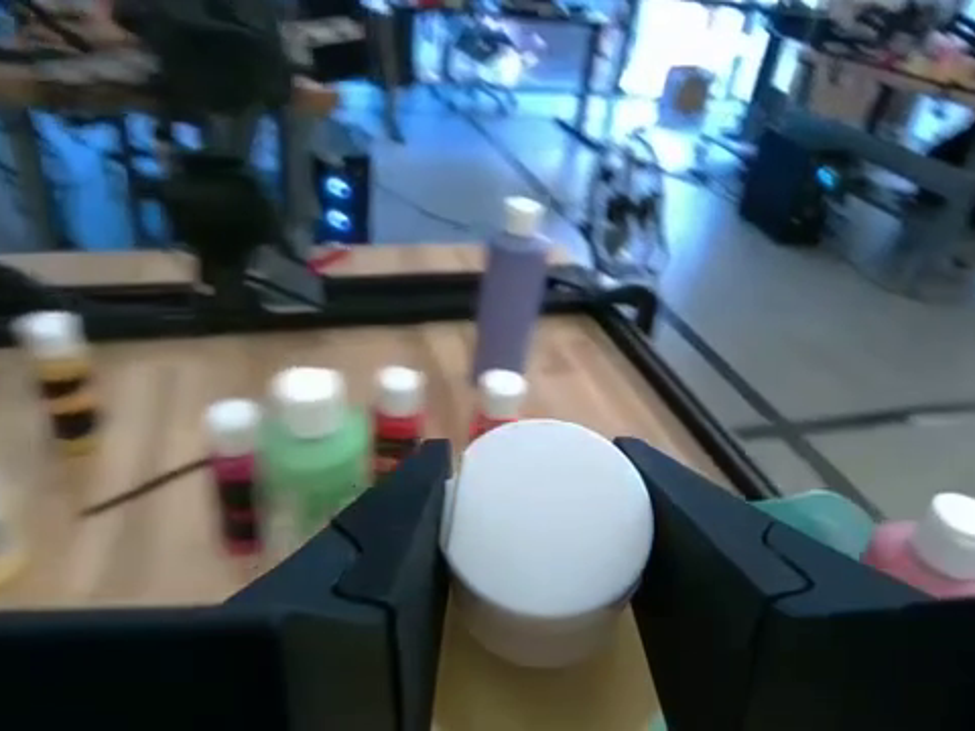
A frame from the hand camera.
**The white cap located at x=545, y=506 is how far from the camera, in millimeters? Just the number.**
86

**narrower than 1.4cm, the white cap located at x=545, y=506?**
no

